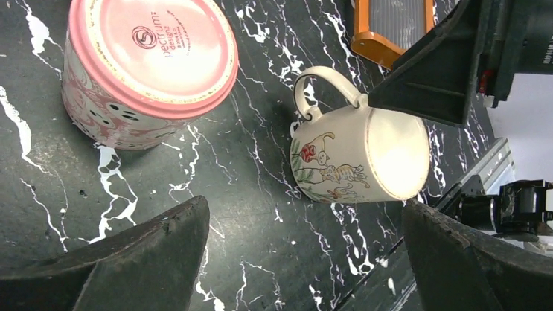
1. Could the gripper sweep through the whole right half of the photo and hit the mug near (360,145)?
yes
2. A gripper heading camera-right to come level with the mug halts here. Which error is this, overshot or stopped short?
stopped short
